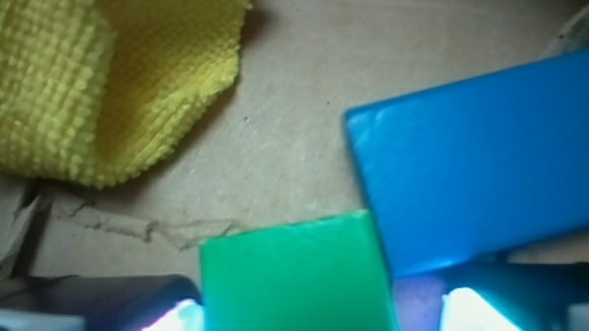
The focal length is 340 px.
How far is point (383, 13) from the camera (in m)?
0.08
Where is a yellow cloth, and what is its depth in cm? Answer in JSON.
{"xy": [120, 21], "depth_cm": 5.7}
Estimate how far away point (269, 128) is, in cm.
7.6
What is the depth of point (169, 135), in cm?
6.9
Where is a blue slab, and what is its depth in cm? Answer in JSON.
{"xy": [481, 197], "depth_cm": 5.7}
